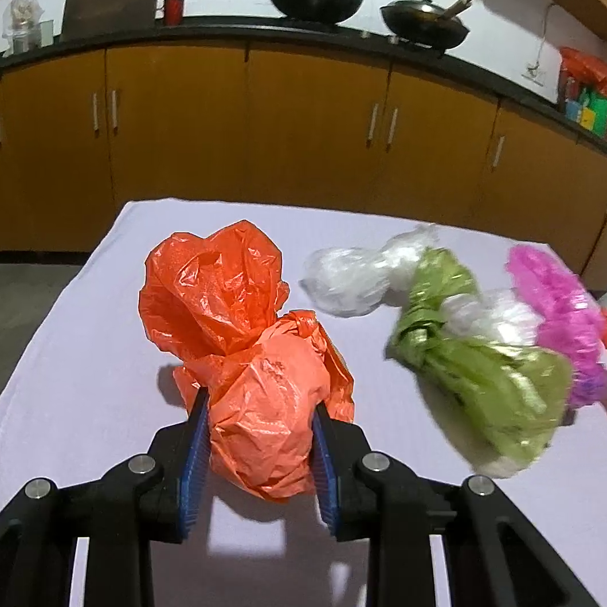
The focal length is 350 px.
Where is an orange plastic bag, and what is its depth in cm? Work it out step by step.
Pixel: (208, 293)
Edge pixels: (180, 393), (320, 325)
Size in the image = √((320 − 180)² + (393 − 325)²) = 156 px
True size ≈ 6.1 cm
Depth = focal length × true size ÷ size in the image = 350 × 6.1 ÷ 156 = 13.7 cm
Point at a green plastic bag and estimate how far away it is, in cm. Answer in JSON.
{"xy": [511, 391], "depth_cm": 14.6}
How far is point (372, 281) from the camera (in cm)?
24.2
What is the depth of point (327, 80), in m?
0.766
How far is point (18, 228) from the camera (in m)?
1.014
